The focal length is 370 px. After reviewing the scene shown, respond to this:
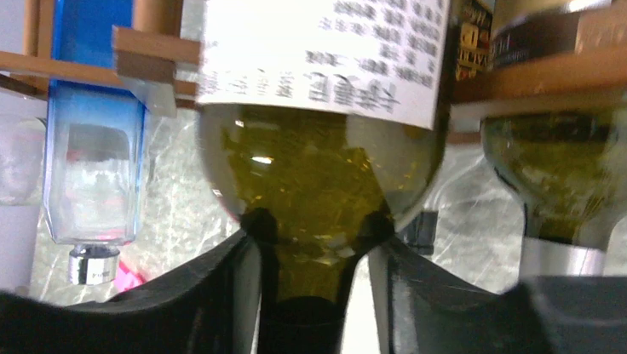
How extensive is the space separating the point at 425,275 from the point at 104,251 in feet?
0.919

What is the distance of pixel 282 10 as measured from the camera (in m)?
0.078

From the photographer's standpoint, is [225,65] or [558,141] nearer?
[225,65]

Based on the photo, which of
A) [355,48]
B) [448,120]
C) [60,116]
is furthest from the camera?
[60,116]

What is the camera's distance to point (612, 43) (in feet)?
0.236

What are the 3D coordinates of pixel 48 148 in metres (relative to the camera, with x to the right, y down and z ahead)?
(-0.182, -0.019, 0.261)

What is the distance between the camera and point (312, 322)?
106mm

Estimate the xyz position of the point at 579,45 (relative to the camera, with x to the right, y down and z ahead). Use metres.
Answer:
(0.060, -0.030, 0.080)

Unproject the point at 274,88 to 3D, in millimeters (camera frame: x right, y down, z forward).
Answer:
(-8, -19, 80)

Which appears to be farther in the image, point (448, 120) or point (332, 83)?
point (448, 120)

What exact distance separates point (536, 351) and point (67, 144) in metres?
0.303

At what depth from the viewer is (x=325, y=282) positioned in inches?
4.10

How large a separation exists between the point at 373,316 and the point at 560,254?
227 mm

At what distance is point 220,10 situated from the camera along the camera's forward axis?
0.086 m

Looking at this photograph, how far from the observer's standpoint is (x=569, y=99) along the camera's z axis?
0.290 feet

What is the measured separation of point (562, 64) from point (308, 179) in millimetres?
64

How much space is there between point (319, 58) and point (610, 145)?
0.108m

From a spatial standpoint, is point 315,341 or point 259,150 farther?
point 315,341

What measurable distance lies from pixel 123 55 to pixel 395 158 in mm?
107

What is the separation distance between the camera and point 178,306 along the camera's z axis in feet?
0.222

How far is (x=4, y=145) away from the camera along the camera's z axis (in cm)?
36.0

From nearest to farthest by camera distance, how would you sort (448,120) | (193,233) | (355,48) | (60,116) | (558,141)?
(355,48)
(448,120)
(558,141)
(60,116)
(193,233)

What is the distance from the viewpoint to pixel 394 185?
8.9 centimetres
